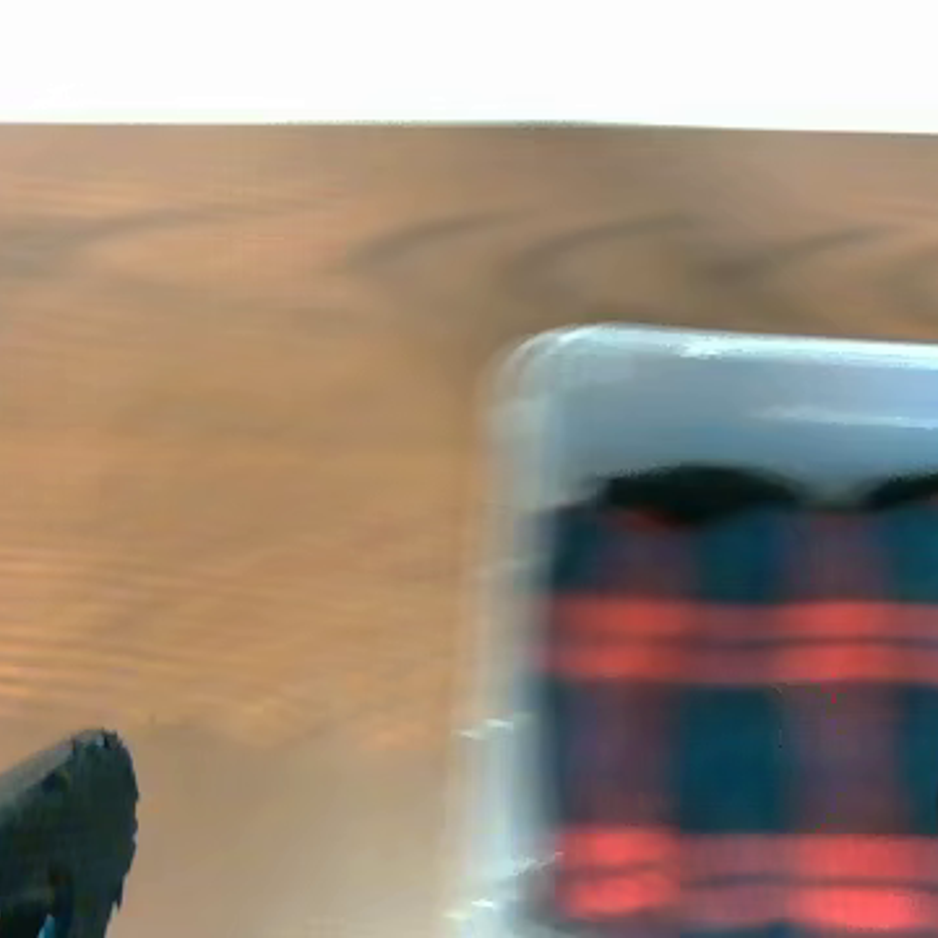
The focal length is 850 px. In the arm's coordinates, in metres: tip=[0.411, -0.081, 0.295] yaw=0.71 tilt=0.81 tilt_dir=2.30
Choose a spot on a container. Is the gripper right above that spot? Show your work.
Container: pixel (626, 399)
Where the gripper would land: (519, 777)
Offset right in the image ≈ 0.040 m
Offset up in the image ≈ 0.138 m
Image right, in the arm's axes = (cos(yaw), sin(yaw)) = (cos(0.71), sin(0.71)) = (0.758, 0.652)
Image up, in the arm's axes = (-sin(yaw), cos(yaw)) = (-0.652, 0.758)
Move = offset right × image right + offset up × image up = 0.040 × (0.758, 0.652) + 0.138 × (-0.652, 0.758) = (-0.060, 0.131) m
New position = tip + move = (0.411, -0.081) + (-0.060, 0.131) = (0.351, 0.050) m
Length of the move = √((-0.060)² + 0.131²) = 0.144 m
Lined up (within 0.02 m)? 0.144 ≥ 0.02, so no
